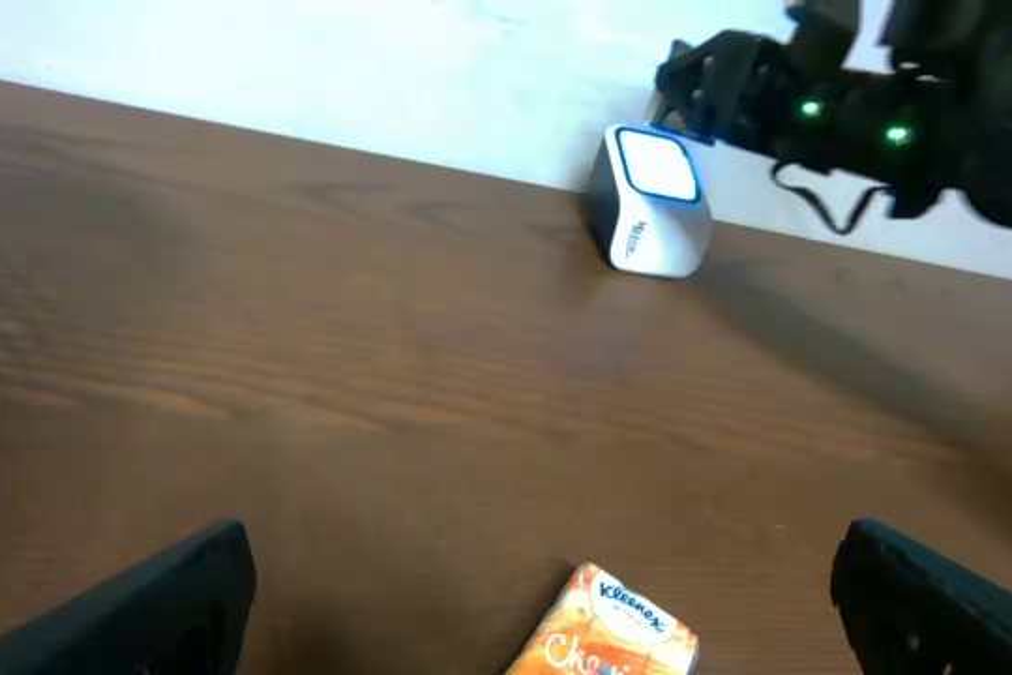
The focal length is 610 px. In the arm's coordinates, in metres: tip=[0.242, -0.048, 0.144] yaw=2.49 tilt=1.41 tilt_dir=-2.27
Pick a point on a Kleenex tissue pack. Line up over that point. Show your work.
Kleenex tissue pack: at (621, 634)
Spot straight below the gripper: below the image
Offset right in the image ≈ 0.070 m
Offset up in the image ≈ 0.063 m
Image right, in the arm's axes = (cos(yaw), sin(yaw)) = (cos(2.49), sin(2.49)) = (-0.795, 0.606)
Image up, in the arm's axes = (-sin(yaw), cos(yaw)) = (-0.606, -0.795)
Move = offset right × image right + offset up × image up = 0.070 × (-0.795, 0.606) + 0.063 × (-0.606, -0.795) = (-0.094, -0.008) m
Target = tip + move = (0.242, -0.048) + (-0.094, -0.008) = (0.148, -0.056) m
Length of the move = √((-0.094)² + (-0.008)²) = 0.094 m
Lined up to begin with (within 0.02 m)? 0.094 ≥ 0.02, so no
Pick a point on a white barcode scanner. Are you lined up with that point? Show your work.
White barcode scanner: at (658, 199)
Spot straight below the gripper: below the image
Offset right in the image ≈ 0.121 m
Offset up in the image ≈ 0.407 m
Image right, in the arm's axes = (cos(yaw), sin(yaw)) = (cos(2.49), sin(2.49)) = (-0.795, 0.606)
Image up, in the arm's axes = (-sin(yaw), cos(yaw)) = (-0.606, -0.795)
Move = offset right × image right + offset up × image up = 0.121 × (-0.795, 0.606) + 0.407 × (-0.606, -0.795) = (-0.343, -0.250) m
Target = tip + move = (0.242, -0.048) + (-0.343, -0.250) = (-0.101, -0.298) m
Length of the move = √((-0.343)² + (-0.250)²) = 0.424 m
Lined up (within 0.02 m)? 0.424 ≥ 0.02, so no
